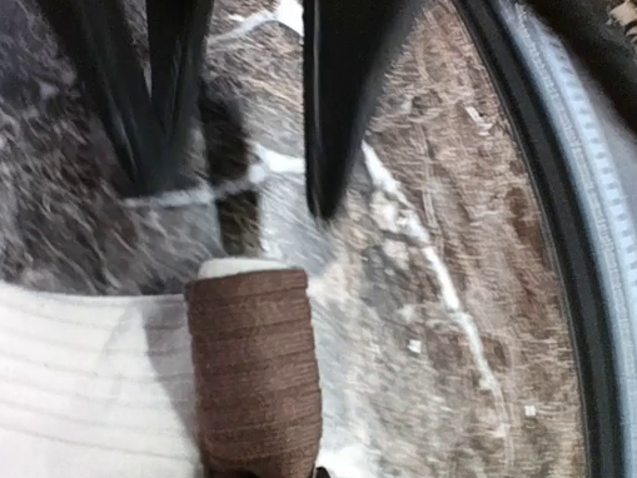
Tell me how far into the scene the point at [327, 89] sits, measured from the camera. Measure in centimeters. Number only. 6.9
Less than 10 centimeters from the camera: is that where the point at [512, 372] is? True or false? false
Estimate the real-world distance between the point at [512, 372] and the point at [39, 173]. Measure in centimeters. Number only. 17.6
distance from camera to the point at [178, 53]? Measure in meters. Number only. 0.101
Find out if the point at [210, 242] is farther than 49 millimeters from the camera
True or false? true
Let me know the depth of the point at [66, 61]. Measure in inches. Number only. 4.1
